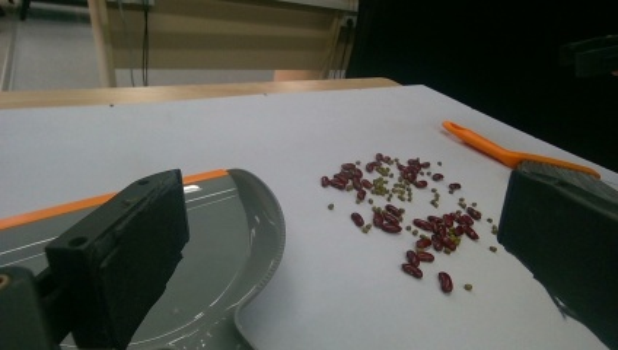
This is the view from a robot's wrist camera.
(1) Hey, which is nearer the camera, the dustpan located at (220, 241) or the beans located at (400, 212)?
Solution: the dustpan
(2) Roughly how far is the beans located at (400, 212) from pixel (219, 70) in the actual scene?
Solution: 145.4 cm
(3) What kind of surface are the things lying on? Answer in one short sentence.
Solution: They are on a flat, white tabletop.
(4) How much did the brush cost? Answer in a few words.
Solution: Can't tell from the photo.
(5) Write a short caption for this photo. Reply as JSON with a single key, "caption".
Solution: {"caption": "Dark red beans and small green ones scattered on a white surface, with a dustpan and brush nearby"}
